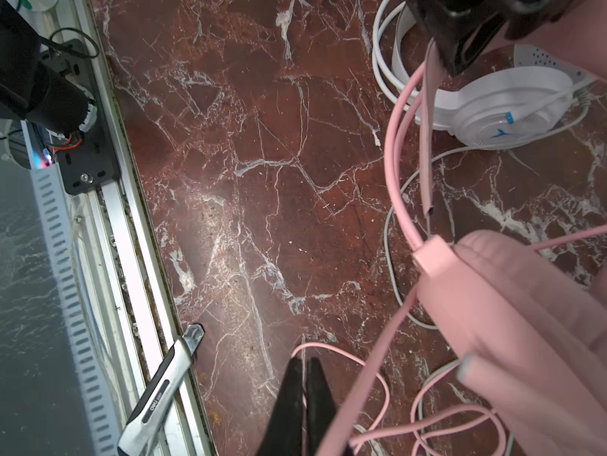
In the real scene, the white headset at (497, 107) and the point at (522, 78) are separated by 2.5 cm, point to point.
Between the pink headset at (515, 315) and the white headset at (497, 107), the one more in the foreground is the pink headset.
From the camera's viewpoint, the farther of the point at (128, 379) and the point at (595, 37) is the point at (128, 379).
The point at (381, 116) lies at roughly 32.2 cm from the camera.
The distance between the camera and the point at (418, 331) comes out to 29.9 cm.
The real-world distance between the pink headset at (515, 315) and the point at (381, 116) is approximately 27.1 cm.
